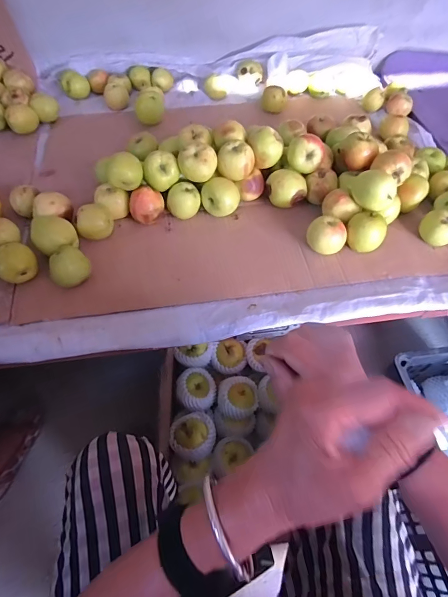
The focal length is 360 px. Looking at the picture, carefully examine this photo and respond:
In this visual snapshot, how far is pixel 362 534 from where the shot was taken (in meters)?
0.362

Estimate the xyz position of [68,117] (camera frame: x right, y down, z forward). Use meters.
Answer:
(-0.364, -0.423, 0.842)

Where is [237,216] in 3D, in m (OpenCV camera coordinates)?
(0.025, -0.151, 0.661)

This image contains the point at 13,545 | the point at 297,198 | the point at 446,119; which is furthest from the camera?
the point at 446,119

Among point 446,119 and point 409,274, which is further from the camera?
point 446,119

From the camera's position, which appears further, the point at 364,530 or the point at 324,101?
the point at 324,101

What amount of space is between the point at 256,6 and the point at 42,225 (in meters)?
0.748

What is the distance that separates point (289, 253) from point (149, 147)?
35.2cm

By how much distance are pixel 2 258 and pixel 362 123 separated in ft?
2.410

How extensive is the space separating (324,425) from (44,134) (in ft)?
2.868

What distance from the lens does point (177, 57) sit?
0.926m

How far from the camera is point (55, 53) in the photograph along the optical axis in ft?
2.888

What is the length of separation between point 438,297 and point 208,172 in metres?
0.422

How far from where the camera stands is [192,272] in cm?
59.2

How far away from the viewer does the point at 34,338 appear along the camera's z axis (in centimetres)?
51.9

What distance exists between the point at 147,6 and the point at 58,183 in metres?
0.493

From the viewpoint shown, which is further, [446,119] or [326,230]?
[446,119]

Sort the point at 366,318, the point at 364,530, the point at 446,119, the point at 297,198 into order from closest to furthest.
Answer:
the point at 364,530 → the point at 366,318 → the point at 297,198 → the point at 446,119

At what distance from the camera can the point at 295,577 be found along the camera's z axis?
0.401 meters

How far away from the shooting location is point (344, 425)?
8.16 inches

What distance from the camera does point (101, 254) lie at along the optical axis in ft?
1.984

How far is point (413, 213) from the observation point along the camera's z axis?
683mm

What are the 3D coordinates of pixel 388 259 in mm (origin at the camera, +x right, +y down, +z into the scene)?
(275, -66, 603)
